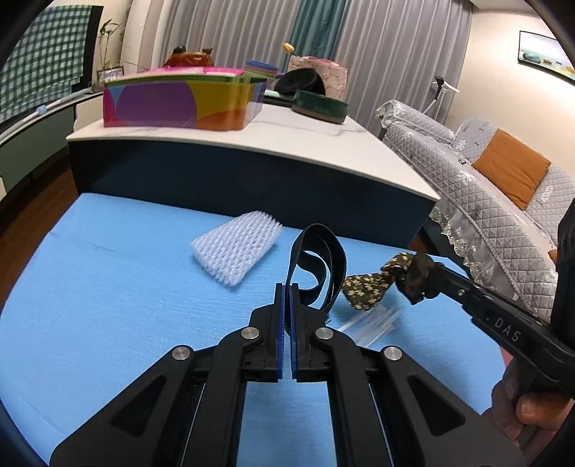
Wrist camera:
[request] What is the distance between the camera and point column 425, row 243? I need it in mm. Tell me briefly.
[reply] Looking through the camera, point column 425, row 243 is about 945 mm away.
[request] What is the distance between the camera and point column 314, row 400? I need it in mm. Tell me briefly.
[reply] Looking through the camera, point column 314, row 400 is about 140 mm away.
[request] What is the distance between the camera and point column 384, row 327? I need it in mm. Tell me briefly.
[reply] Looking through the camera, point column 384, row 327 is about 206 mm away.
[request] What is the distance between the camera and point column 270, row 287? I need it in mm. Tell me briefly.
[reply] Looking through the camera, point column 270, row 287 is about 217 mm away.
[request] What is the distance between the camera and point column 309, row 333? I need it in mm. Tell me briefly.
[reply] Looking through the camera, point column 309, row 333 is about 81 mm away.
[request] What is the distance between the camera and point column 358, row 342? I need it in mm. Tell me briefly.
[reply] Looking through the camera, point column 358, row 342 is about 188 mm away.
